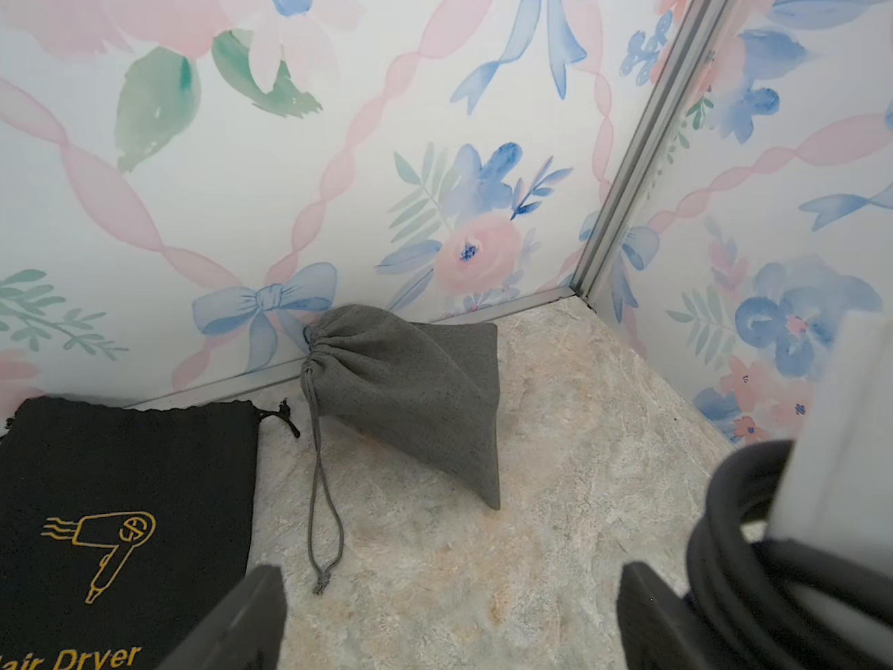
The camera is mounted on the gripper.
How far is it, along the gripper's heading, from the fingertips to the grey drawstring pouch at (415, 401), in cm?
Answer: 27.4 centimetres.
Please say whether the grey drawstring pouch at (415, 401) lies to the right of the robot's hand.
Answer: Nope.
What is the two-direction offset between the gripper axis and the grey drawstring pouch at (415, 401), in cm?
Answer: Left 3.7 centimetres, down 15.9 centimetres.
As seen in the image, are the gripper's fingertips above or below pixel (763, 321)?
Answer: Below.
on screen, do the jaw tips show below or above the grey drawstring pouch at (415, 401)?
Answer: Below.
